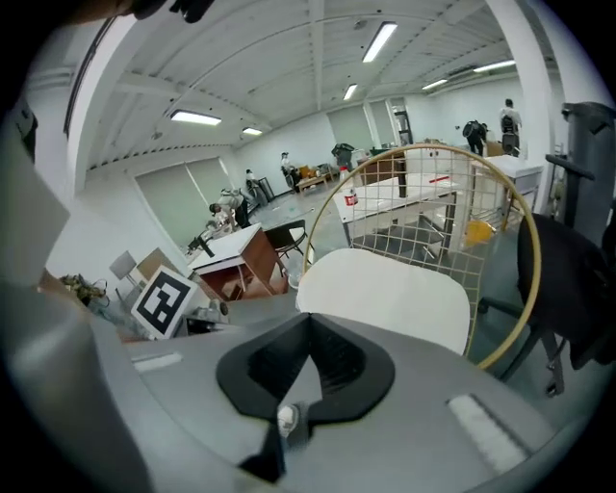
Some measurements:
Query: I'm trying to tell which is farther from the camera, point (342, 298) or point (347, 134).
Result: Point (347, 134)
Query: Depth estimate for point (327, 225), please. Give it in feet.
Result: Around 7.8 feet
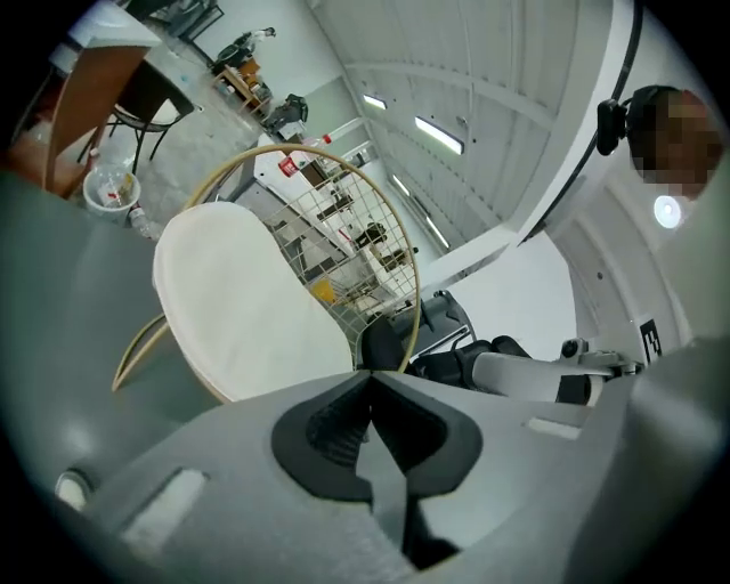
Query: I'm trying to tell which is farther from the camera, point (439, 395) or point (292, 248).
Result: Point (292, 248)
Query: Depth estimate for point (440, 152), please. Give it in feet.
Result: Around 9.0 feet
